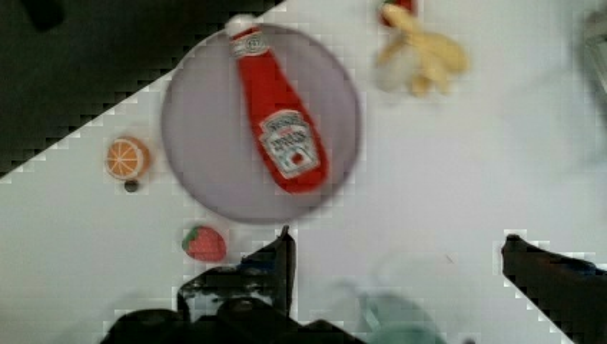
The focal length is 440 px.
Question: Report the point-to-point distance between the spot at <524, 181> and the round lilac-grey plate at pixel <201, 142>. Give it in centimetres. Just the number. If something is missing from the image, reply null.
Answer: 41.1

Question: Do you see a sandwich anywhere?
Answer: no

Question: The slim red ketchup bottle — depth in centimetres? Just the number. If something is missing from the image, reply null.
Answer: 50.5

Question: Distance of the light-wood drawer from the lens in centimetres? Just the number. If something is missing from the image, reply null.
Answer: null

